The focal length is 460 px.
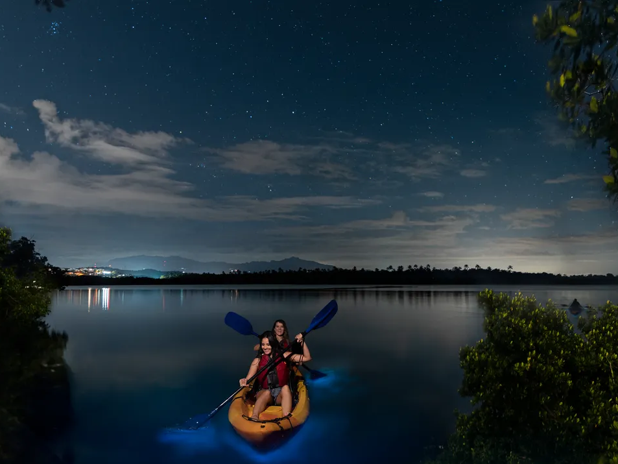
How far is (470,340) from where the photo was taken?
32.9 m

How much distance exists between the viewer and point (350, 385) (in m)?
19.0

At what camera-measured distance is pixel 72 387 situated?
1769 centimetres

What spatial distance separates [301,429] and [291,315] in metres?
40.6

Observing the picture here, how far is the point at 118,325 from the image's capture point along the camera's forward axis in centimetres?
4410

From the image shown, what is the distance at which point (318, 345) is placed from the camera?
1202 inches

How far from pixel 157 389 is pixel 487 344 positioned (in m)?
15.0

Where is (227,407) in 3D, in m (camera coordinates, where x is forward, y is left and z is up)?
(14.08, 2.49, -5.37)

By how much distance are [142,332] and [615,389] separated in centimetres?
3806

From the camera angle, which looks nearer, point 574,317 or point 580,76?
point 580,76

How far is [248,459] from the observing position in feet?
32.4

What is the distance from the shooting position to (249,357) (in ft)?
86.4

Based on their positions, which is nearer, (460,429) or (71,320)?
(460,429)

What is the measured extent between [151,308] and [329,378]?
176 ft

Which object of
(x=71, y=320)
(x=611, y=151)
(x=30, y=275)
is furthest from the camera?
(x=71, y=320)

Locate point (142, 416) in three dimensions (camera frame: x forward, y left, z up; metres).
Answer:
(13.81, 5.01, -5.54)

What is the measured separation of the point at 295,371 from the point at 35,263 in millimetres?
46961

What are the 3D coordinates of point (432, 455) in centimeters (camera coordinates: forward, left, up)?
(1035, -280, -505)

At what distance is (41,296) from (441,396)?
1622 centimetres

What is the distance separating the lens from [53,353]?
82.3 ft

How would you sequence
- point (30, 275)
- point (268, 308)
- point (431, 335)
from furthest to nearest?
point (268, 308) → point (431, 335) → point (30, 275)

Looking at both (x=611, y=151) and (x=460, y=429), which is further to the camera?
(x=460, y=429)

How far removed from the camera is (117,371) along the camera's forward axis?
2166 cm
